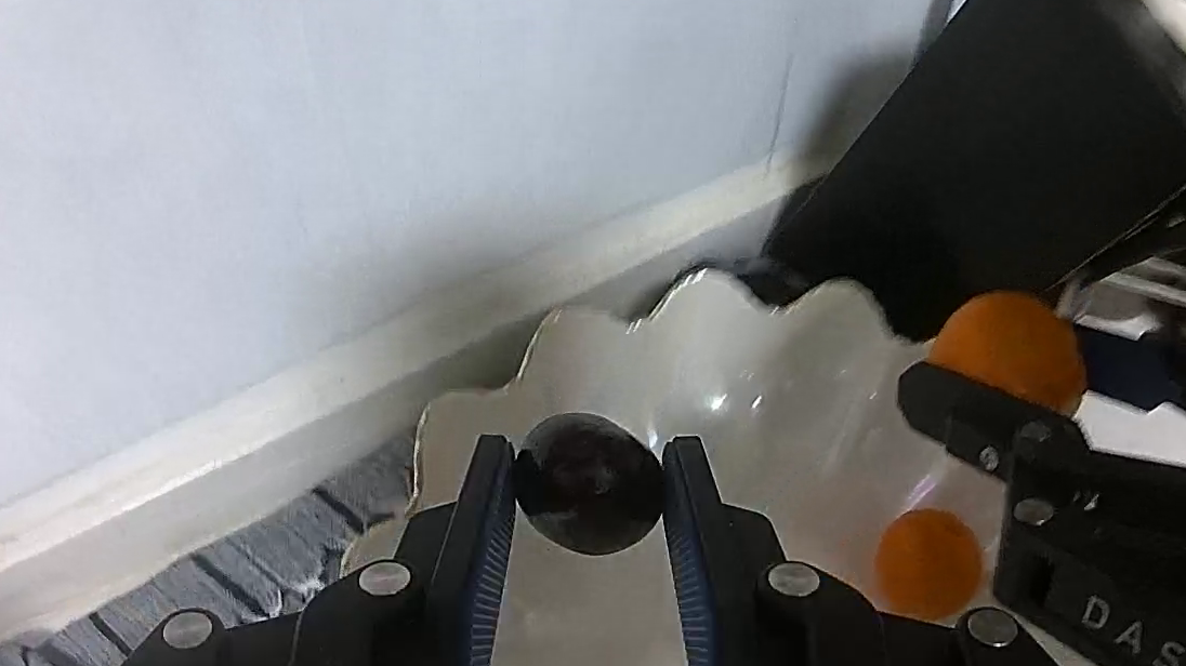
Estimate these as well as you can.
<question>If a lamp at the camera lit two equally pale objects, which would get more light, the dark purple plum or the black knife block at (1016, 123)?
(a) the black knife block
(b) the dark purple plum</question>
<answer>(b)</answer>
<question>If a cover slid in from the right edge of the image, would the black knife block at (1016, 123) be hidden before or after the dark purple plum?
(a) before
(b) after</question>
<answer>(a)</answer>
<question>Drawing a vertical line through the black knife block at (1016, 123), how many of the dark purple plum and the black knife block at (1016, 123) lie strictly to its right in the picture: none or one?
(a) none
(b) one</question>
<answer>(a)</answer>
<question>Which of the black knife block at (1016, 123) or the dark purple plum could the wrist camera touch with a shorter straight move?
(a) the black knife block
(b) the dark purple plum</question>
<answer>(b)</answer>
